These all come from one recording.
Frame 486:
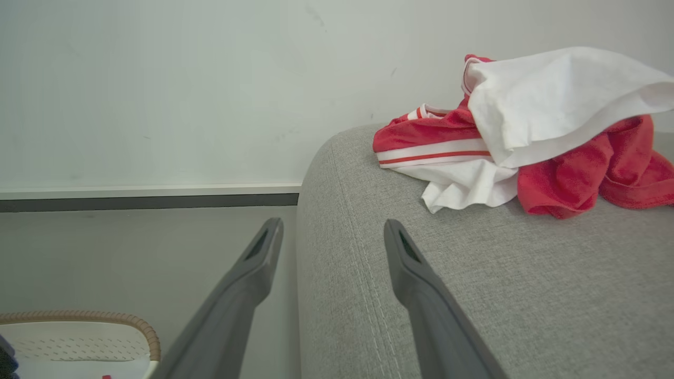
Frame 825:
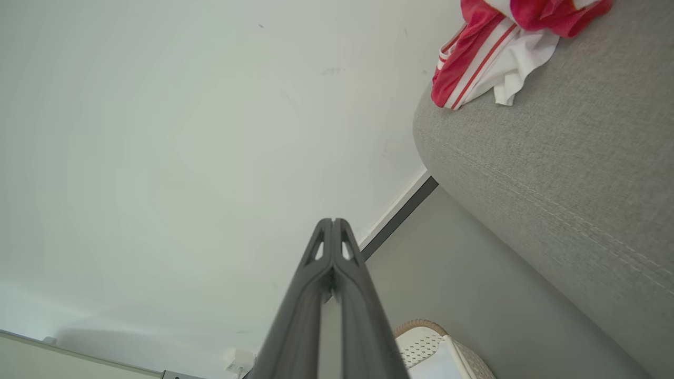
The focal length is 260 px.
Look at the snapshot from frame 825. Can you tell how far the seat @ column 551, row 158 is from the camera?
0.184 m
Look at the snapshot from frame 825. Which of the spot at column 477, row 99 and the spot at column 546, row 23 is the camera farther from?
the spot at column 477, row 99
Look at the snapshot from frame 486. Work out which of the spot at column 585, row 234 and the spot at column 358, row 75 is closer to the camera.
the spot at column 585, row 234
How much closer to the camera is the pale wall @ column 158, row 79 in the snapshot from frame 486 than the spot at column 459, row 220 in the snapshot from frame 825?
0.177 m
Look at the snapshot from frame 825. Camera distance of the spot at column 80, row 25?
0.459 m
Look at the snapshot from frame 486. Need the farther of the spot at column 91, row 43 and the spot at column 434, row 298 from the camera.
the spot at column 91, row 43
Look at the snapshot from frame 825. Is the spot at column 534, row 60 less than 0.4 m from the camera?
yes
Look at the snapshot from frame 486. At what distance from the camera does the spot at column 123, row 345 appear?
0.325 m
